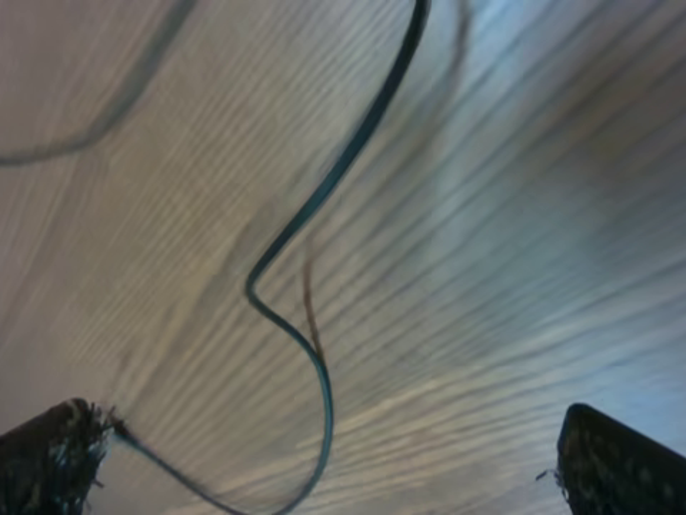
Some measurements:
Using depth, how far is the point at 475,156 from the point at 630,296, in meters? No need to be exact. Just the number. 0.08
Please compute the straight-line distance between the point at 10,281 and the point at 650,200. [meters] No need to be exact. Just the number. 0.41
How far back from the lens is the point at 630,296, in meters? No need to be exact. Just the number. 0.18
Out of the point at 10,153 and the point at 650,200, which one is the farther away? point at 10,153
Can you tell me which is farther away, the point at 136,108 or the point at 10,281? point at 10,281
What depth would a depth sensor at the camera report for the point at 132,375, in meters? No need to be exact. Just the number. 0.33
